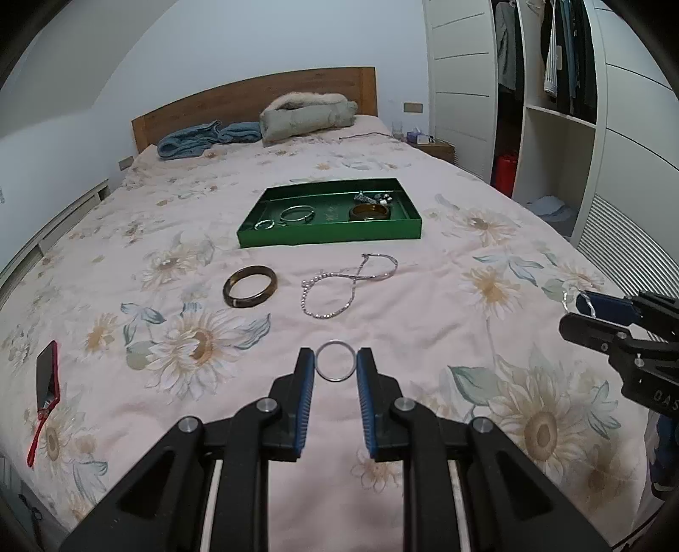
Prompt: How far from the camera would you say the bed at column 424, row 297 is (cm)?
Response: 29.8 cm.

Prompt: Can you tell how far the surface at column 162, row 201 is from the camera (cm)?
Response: 74.0 cm.

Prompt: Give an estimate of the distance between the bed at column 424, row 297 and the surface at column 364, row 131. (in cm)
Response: 128.7 cm.

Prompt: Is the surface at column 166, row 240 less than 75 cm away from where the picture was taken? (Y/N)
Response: Y.

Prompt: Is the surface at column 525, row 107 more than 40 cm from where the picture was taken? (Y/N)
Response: Y.

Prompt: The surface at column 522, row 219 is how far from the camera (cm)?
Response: 43.3 cm.

